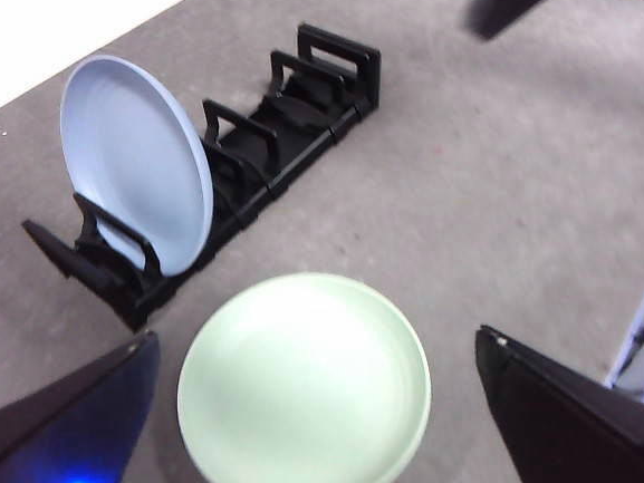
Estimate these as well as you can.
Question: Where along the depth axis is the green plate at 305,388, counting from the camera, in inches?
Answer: 16.5 in.

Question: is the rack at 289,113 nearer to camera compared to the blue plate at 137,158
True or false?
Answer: False.

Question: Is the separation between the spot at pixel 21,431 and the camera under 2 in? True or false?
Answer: False.

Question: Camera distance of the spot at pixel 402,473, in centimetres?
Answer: Close to 38.0 cm.

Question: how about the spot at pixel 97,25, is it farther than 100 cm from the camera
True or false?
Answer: False.

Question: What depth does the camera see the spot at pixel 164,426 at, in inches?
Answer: The spot at pixel 164,426 sits about 16.3 in away.

